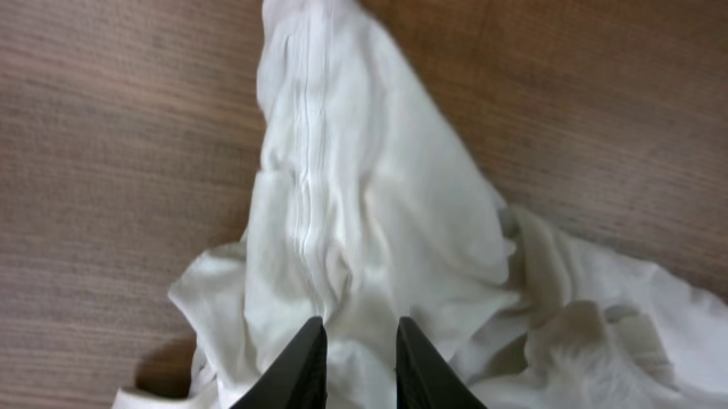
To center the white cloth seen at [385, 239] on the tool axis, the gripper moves 0.3 inches right and 0.2 inches up.
